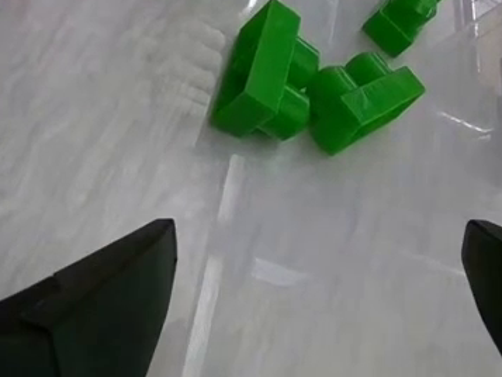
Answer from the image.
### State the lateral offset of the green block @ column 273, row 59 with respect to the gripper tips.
left 0.011 meters

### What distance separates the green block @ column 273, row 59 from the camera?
0.210 meters

